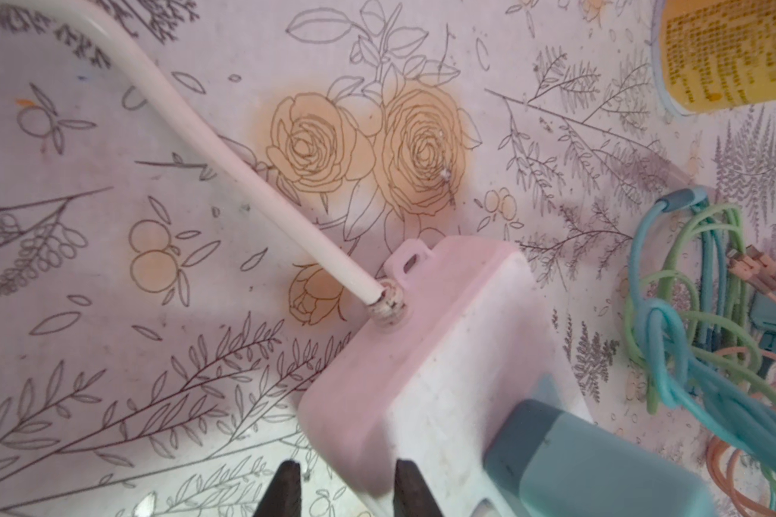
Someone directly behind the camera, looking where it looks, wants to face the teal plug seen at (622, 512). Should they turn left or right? right
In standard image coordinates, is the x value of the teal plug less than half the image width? no
